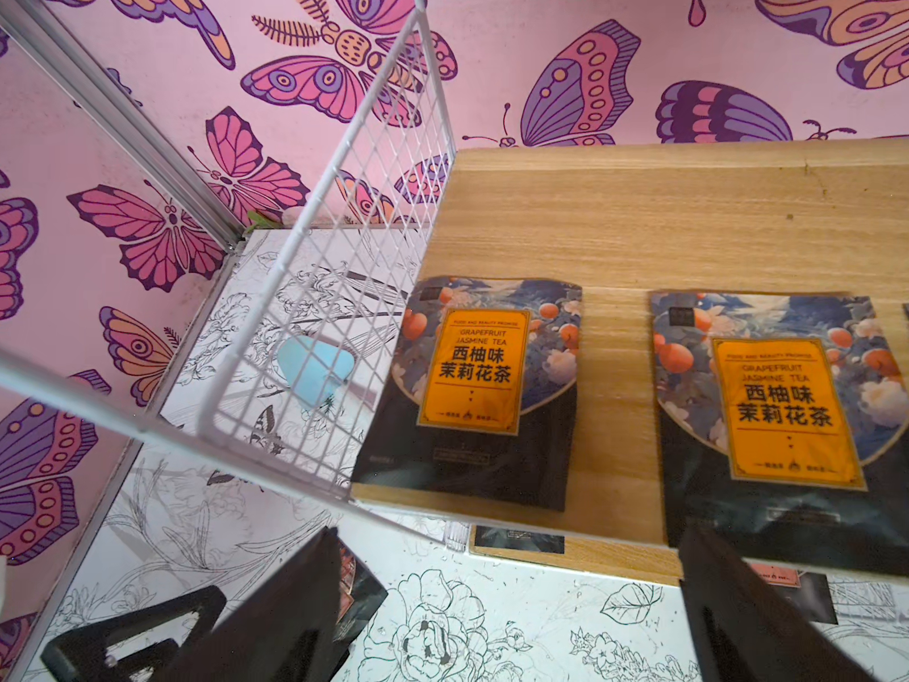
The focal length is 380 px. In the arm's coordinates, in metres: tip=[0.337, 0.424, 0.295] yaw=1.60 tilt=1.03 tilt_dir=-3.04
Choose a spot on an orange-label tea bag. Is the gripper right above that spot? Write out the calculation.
Orange-label tea bag: pixel (790, 441)
Going straight down, the gripper lands at: (551, 581)
Error right in the image: about 0.089 m
Error up in the image: about 0.032 m
Image right, in the arm's axes = (cos(yaw), sin(yaw)) = (cos(1.60), sin(1.60)) = (-0.029, 1.000)
Image up, in the arm's axes = (-sin(yaw), cos(yaw)) = (-1.000, -0.029)
Move = error right * image right + error up * image up = 0.089 * (-0.029, 1.000) + 0.032 * (-1.000, -0.029) = (-0.035, 0.088) m
Goal = tip + move = (0.337, 0.424) + (-0.035, 0.088) = (0.302, 0.512) m
Length of the move = sqrt((-0.035)^2 + 0.088^2) = 0.095 m
Lined up (within 0.02 m)? 0.095 >= 0.02, so no
